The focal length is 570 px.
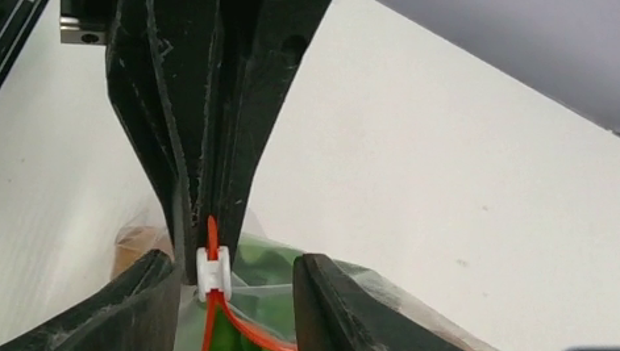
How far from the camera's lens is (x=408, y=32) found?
654 mm

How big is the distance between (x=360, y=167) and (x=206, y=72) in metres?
0.395

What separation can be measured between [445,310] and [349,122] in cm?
19.5

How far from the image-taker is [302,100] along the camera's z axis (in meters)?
0.537

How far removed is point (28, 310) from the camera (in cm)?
35.1

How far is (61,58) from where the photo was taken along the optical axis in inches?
17.02

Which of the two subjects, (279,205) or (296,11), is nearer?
(296,11)

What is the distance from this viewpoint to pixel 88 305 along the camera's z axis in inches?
3.90

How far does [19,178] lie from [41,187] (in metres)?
0.017

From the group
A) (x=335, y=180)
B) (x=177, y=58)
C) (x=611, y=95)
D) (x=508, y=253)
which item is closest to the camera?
(x=177, y=58)

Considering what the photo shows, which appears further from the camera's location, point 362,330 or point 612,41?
point 612,41

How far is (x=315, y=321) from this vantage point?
0.118 metres

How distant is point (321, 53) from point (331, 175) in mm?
134

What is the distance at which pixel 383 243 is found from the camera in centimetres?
51.8

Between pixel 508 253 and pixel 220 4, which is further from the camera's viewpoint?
pixel 508 253

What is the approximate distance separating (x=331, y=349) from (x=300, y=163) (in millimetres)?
411

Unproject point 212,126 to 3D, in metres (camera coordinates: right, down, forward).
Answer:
(-0.028, -0.014, 0.162)

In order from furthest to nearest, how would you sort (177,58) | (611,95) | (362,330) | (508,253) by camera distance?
(611,95)
(508,253)
(177,58)
(362,330)

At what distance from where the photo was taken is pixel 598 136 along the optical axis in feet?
2.471

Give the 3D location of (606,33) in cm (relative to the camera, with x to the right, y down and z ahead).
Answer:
(33.5, -16.2, 69.2)

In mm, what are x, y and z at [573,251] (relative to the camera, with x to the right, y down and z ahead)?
(280, 83, 642)

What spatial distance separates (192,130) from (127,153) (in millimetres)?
293

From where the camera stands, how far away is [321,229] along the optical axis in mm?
491
